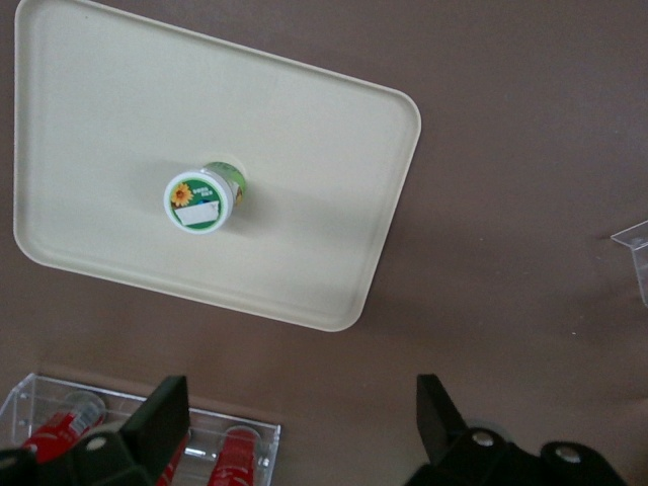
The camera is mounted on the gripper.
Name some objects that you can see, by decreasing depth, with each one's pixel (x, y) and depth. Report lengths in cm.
1. clear plastic container: [32, 401], 48.6 cm
2. red bottle: [81, 411], 45.2 cm
3. red bottle: [236, 462], 44.6 cm
4. beige tray: [111, 104], 37.9 cm
5. white plastic jar: [196, 201], 32.5 cm

